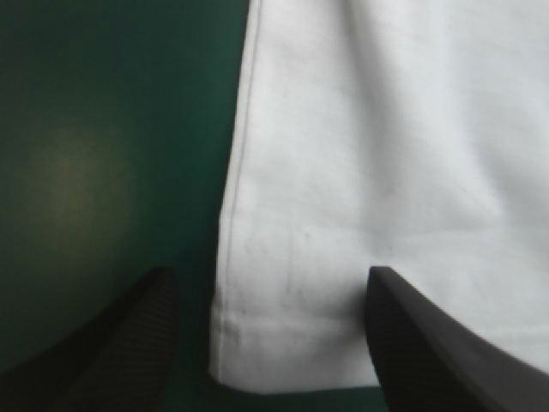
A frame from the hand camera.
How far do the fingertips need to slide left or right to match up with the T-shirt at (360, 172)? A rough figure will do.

Right by 0.03 metres.

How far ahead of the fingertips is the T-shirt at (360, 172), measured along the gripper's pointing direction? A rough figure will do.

Approx. 0.02 metres.

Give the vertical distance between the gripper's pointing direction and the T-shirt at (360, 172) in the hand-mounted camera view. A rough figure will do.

Up by 0.03 metres.

